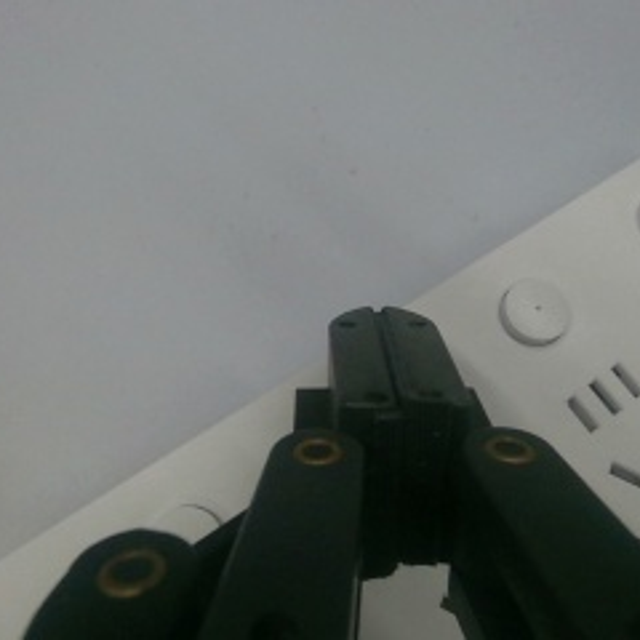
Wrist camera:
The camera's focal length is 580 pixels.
Query: depth of the round button @ (532,308)
Result: 12.0 cm
Query: Before I do anything, I need to know how wide the round button @ (532,308) is.
Result: 1.5 cm
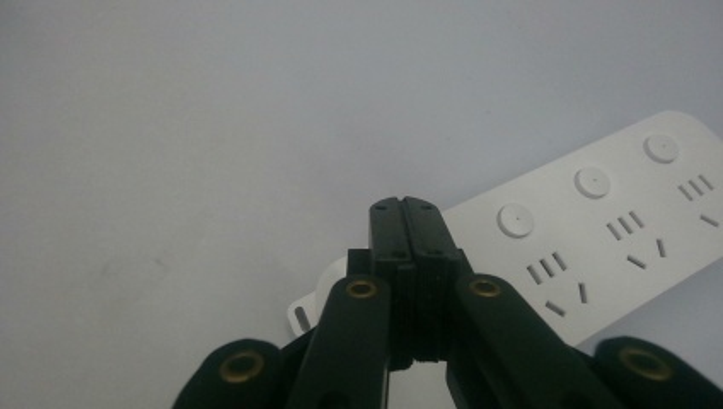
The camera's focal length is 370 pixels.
Query: depth of the power strip
Result: 15.1 cm
